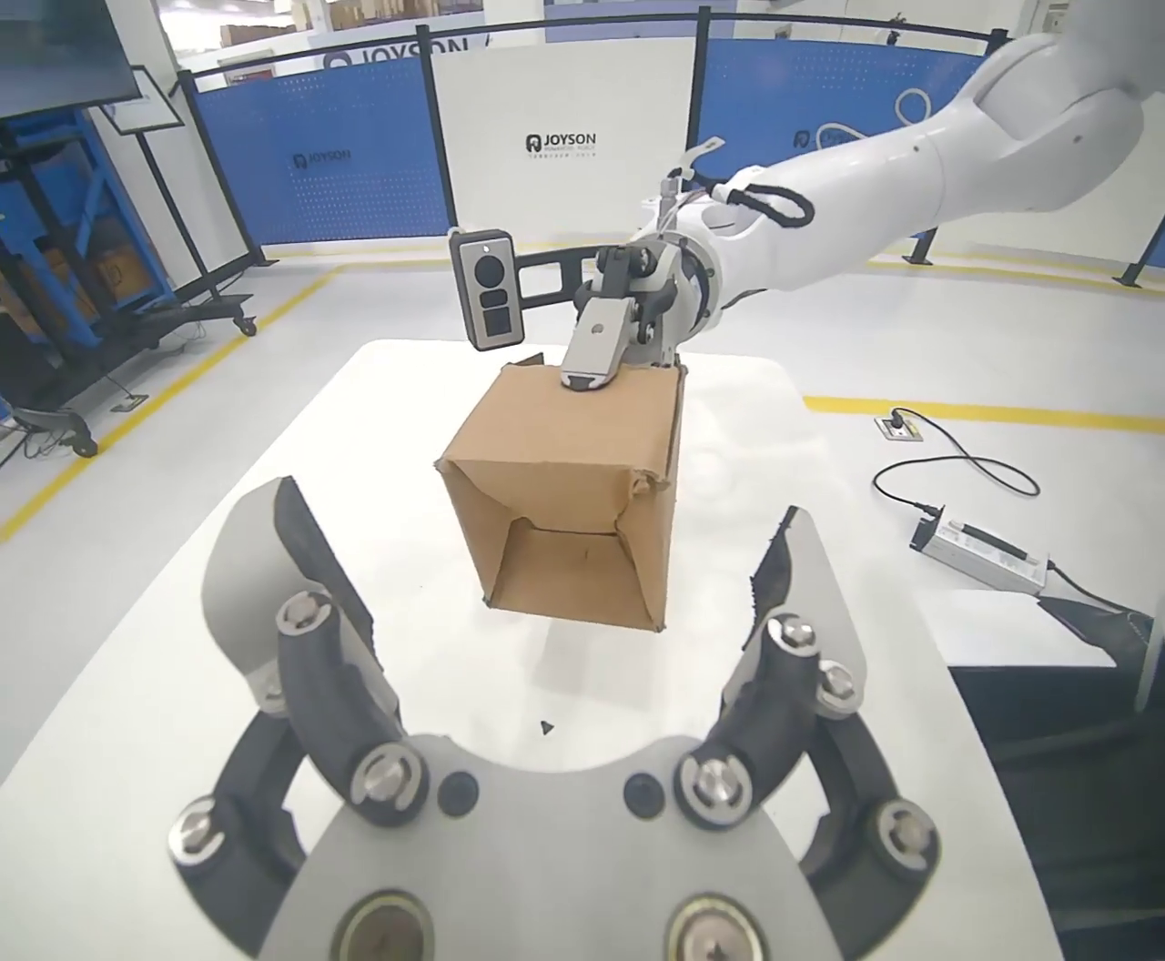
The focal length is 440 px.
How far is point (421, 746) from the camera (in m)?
0.064
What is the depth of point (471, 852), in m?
0.052
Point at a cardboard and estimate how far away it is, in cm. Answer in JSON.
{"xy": [560, 485], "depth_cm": 15.3}
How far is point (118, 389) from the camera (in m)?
1.819
